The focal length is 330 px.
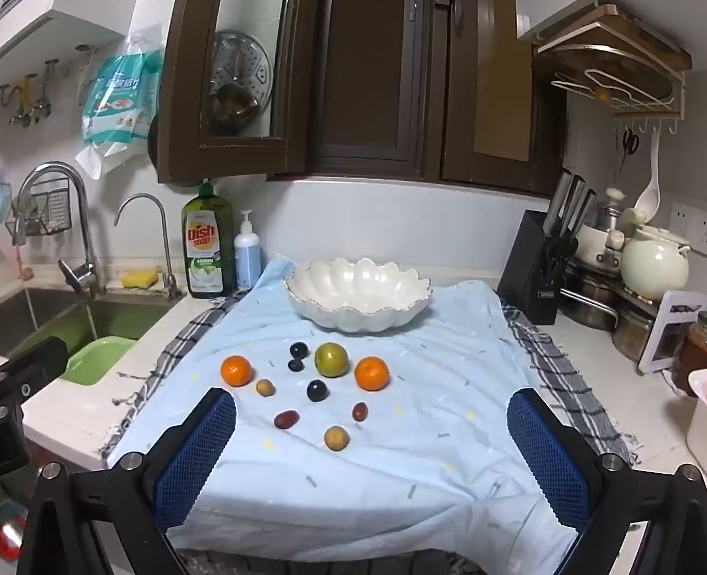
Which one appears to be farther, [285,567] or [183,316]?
[183,316]

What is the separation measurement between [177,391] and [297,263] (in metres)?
0.440

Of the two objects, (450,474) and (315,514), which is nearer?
(315,514)

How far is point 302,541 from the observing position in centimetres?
28.4

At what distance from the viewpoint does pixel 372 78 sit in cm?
76.3

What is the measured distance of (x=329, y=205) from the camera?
0.739 meters

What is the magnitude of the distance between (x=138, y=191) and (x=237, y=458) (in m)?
0.743

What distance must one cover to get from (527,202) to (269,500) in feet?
2.638

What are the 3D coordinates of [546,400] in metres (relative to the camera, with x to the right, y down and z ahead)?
(0.270, 0.160, 0.394)

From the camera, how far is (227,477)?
279mm

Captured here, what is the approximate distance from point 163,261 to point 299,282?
418 millimetres

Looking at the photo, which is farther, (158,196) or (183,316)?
(158,196)

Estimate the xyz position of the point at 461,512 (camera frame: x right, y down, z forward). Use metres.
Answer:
(0.101, 0.217, 0.256)

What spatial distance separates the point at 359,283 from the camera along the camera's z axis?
74.8 centimetres

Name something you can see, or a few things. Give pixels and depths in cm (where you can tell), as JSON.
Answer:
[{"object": "green apple", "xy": [331, 359], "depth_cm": 44.7}, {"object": "empty white scalloped bowl", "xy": [358, 294], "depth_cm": 72.8}, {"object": "knife block", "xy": [546, 270], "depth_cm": 59.6}, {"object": "jar", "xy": [702, 351]}, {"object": "light blue cloth", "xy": [367, 465], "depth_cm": 30.9}]

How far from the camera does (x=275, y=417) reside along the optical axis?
364mm

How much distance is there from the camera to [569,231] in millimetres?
550

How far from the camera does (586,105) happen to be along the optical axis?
2.011 feet
